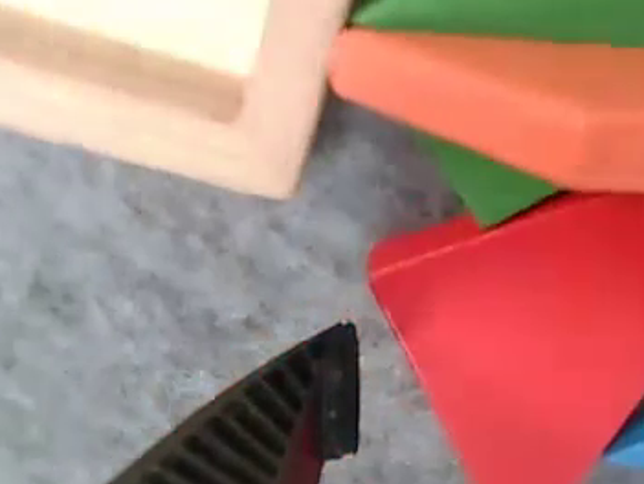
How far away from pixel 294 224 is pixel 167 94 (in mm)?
29

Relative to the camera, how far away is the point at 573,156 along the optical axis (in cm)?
8.2

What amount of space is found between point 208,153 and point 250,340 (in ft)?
0.131

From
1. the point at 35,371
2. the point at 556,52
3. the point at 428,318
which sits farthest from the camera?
the point at 35,371

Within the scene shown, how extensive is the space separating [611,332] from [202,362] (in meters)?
0.068

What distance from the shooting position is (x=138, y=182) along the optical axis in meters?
0.128

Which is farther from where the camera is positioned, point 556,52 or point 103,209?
point 103,209

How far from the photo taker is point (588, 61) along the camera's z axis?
0.314 feet

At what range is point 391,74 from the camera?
0.098 metres

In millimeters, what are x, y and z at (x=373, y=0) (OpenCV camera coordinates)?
(6, -30, 104)

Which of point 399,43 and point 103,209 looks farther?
point 103,209

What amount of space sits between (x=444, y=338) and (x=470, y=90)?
0.046 meters

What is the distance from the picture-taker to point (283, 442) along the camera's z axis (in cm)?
10.2

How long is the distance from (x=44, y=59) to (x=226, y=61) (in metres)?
0.024

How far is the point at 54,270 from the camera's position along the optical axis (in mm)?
139

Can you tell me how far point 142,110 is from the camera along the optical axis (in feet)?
0.370

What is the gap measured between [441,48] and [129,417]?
0.092 metres

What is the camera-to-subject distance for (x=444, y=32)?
103mm

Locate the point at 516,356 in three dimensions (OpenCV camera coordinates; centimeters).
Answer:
(2.9, 1.7, 12.4)

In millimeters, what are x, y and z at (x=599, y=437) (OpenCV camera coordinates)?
(44, 31, 130)

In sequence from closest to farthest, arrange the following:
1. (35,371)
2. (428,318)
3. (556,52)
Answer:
(556,52)
(428,318)
(35,371)

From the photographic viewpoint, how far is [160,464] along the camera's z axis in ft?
0.313
